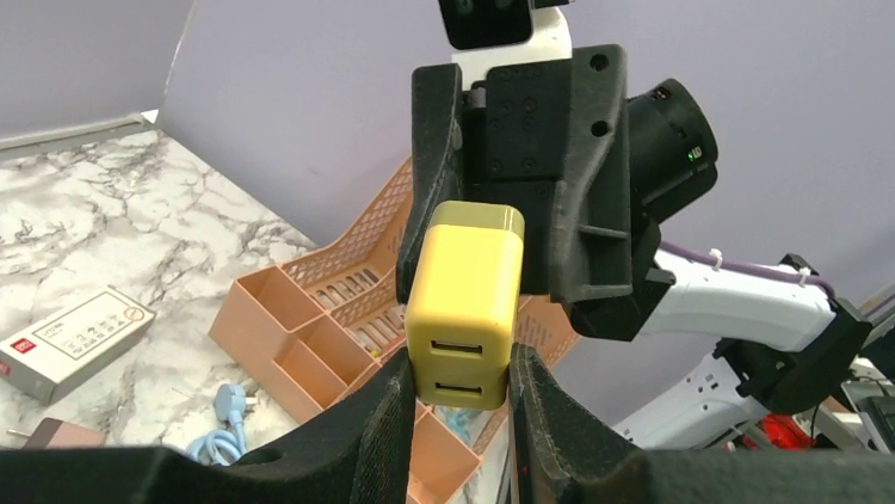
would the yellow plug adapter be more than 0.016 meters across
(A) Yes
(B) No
A
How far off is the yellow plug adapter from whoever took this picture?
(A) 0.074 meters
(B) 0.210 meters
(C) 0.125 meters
C
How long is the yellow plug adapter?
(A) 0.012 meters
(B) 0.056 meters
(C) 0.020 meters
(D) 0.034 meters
B
